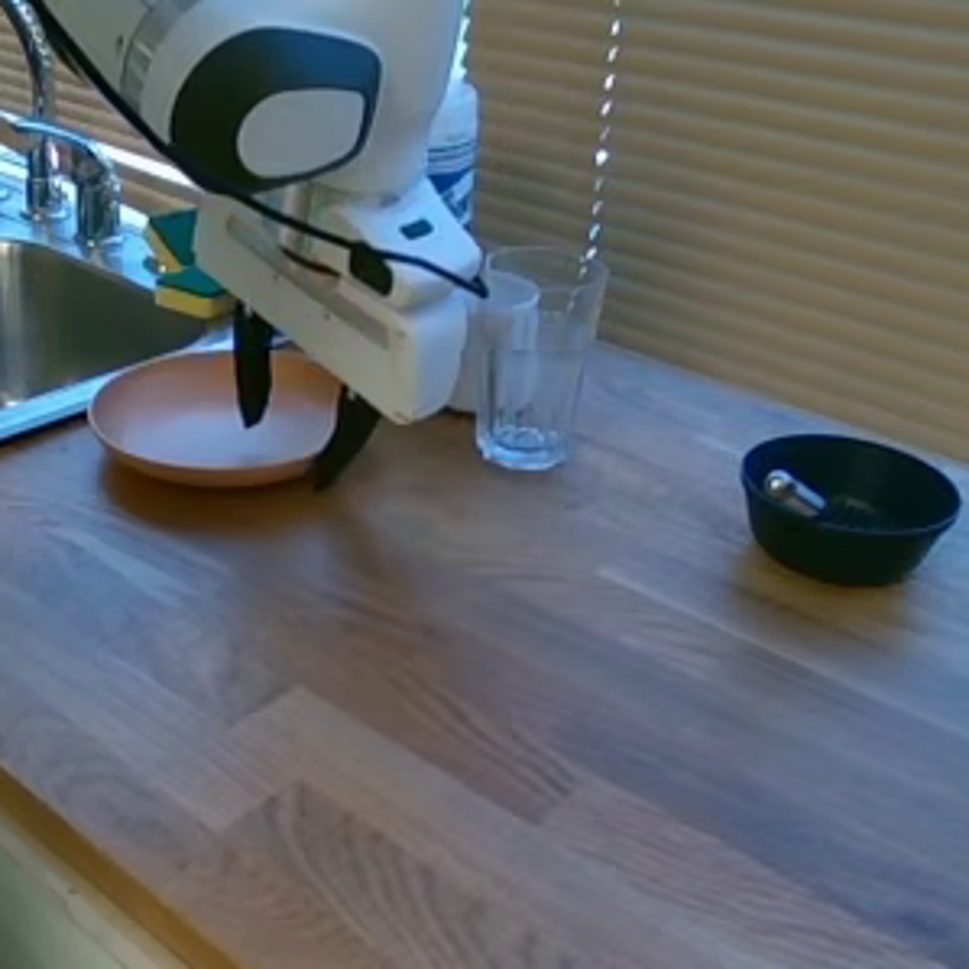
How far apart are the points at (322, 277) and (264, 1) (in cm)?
17.4
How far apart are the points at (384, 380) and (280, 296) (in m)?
0.09
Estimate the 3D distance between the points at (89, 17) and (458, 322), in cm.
24.4
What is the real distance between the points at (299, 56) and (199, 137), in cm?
5.7
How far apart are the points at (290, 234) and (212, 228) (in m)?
0.11
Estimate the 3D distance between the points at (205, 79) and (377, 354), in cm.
20.1
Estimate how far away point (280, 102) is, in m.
0.57
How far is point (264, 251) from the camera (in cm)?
75.8
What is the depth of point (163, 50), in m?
0.57
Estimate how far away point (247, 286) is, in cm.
77.9
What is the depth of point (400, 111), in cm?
63.4
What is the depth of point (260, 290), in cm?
77.1
